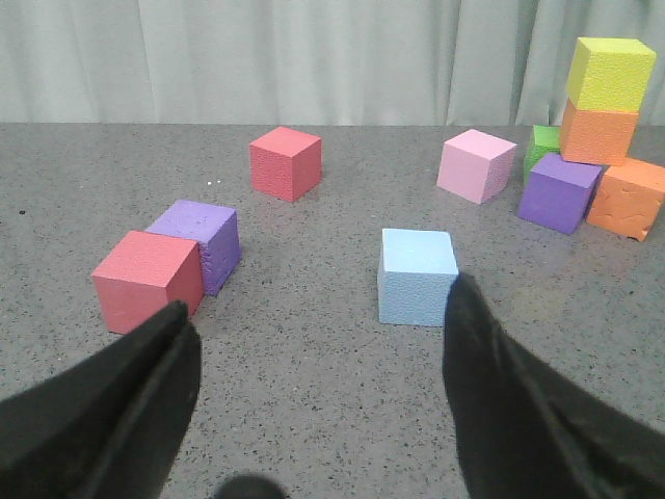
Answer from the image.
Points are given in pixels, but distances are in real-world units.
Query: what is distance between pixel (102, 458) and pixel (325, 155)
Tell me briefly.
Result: Around 64.9 centimetres.
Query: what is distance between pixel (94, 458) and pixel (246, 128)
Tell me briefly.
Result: Around 73.8 centimetres.
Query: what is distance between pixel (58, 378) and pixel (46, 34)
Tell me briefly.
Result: Around 78.6 centimetres.
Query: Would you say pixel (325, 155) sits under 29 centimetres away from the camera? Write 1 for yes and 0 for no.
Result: 0
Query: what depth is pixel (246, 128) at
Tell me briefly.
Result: Looks like 78.0 centimetres.
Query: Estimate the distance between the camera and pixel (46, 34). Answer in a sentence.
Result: That's 71.3 centimetres.
